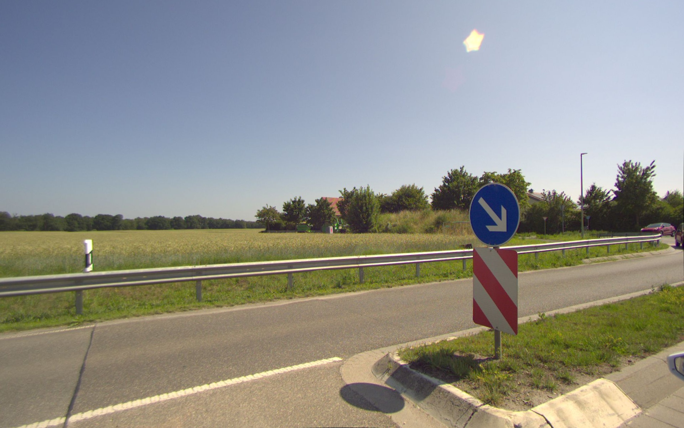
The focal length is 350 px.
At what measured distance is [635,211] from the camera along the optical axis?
5292 cm

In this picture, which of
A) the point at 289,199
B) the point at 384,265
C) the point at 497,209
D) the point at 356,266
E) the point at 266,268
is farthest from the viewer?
the point at 289,199

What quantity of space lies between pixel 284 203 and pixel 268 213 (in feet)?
14.7

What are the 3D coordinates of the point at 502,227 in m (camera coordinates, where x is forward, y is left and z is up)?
(3.29, -1.48, -0.10)

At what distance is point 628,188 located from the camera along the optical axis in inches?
2103

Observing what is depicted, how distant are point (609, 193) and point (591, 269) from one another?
59946 mm

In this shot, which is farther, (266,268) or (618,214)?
(618,214)

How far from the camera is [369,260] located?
1169 centimetres

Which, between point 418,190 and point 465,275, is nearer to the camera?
point 465,275

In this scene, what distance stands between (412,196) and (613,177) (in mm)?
31318

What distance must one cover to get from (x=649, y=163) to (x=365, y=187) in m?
42.2

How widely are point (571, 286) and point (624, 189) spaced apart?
60229mm

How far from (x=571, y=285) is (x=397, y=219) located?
1688 inches

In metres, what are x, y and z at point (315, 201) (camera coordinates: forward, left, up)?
(73.92, 6.15, 3.02)

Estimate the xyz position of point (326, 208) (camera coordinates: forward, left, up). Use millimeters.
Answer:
(74742, 3884, 1563)

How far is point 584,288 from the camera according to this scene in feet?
21.6

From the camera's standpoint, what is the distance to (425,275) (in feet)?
28.5

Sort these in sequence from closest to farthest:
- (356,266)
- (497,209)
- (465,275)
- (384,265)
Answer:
(497,209) → (465,275) → (356,266) → (384,265)

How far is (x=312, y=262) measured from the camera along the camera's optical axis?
11323 millimetres

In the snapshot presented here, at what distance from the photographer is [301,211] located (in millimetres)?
77267

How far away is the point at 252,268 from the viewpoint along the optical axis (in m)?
9.99

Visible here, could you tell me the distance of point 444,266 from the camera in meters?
10.3

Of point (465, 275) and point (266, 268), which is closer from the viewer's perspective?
point (465, 275)
